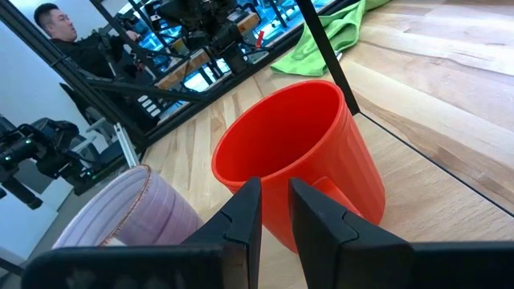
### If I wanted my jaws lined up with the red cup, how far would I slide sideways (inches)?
Right 0.7 in.

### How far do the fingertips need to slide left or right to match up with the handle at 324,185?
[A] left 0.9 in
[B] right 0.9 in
[B]

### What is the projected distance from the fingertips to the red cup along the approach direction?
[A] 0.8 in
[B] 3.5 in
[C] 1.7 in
[B]

